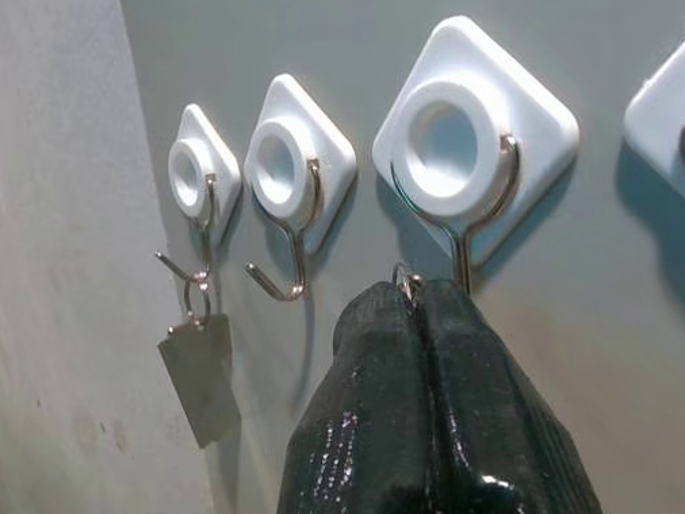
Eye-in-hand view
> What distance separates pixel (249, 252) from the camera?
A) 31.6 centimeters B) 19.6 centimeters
B)
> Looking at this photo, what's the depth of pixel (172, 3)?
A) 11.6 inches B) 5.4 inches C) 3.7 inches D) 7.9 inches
D)
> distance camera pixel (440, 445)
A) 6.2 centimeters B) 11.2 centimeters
A)
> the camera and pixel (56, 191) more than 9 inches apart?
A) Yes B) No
A)
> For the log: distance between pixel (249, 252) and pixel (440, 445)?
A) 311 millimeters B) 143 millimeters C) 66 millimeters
B)
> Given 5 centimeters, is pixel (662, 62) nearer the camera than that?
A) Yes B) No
B)
